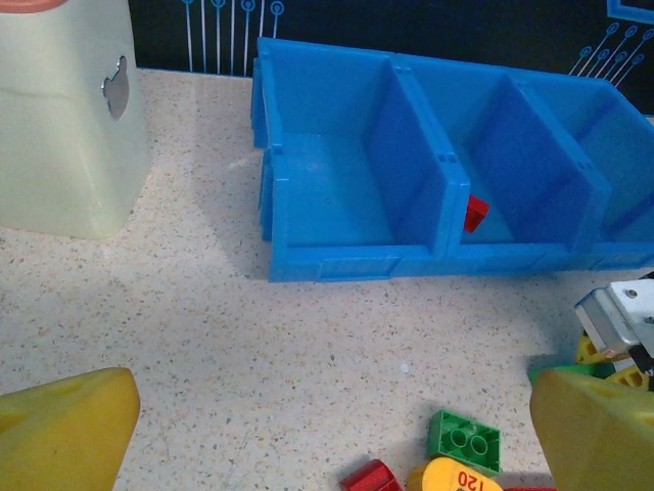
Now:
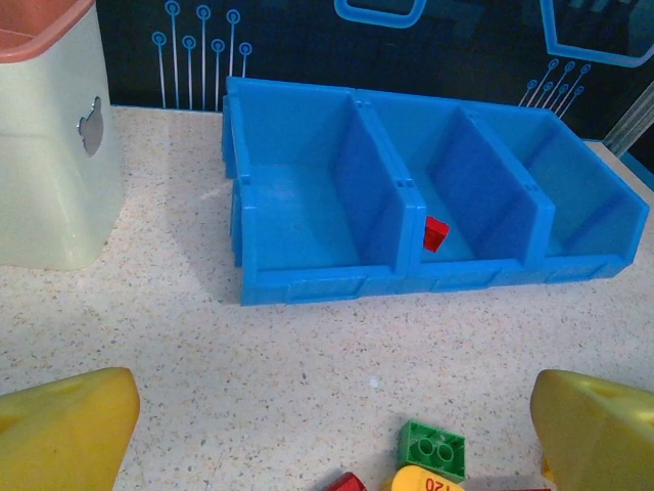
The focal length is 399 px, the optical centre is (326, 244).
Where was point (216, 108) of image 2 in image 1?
[244, 73]
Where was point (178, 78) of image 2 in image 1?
[206, 39]
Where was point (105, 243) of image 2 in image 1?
[131, 212]
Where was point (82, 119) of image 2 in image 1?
[106, 79]
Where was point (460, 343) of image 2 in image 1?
[496, 329]
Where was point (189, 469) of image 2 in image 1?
[214, 447]
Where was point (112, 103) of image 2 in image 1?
[138, 65]
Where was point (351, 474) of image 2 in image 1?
[378, 461]
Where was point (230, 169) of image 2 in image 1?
[259, 137]
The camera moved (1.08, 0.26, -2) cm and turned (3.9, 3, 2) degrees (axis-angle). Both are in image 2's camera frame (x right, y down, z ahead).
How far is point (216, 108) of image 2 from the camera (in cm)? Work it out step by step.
Same point in image 1: (244, 73)
Lens distortion: small
Corrected for the turn = (244, 73) rotated by (-3.9, -3, -2) degrees = (219, 106)
Parallax in x = 219 − 216 = 3 px, too small to triangulate
Depth by eye ≈ 60.4 cm
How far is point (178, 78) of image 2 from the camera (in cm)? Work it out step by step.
Same point in image 1: (206, 39)
Lens distortion: small
Corrected for the turn = (206, 39) rotated by (-3.9, -3, -2) degrees = (180, 74)
Parallax in y = 74 − 78 = -4 px, too small to triangulate
Depth by eye ≈ 55.7 cm
